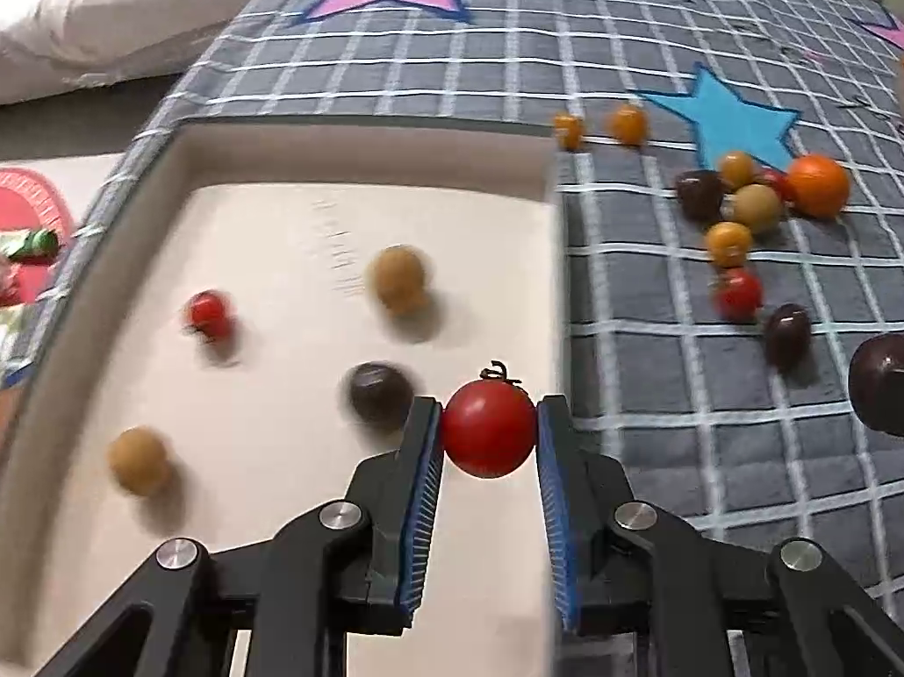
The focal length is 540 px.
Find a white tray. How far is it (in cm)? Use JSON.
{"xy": [362, 166], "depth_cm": 27.3}
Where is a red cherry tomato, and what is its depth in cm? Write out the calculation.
Position in the image: (490, 429)
Edges: (451, 460), (528, 394)
Span in the image = √((528 − 451)² + (460 − 394)²) = 101 px
Actual span ≈ 2.2 cm
Depth = focal length × actual span ÷ span in the image = 540 × 2.2 ÷ 101 = 11.8 cm
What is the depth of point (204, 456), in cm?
17.9
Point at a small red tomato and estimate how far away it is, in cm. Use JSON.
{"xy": [209, 312], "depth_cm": 20.0}
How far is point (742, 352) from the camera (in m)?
0.219
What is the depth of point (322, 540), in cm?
7.3
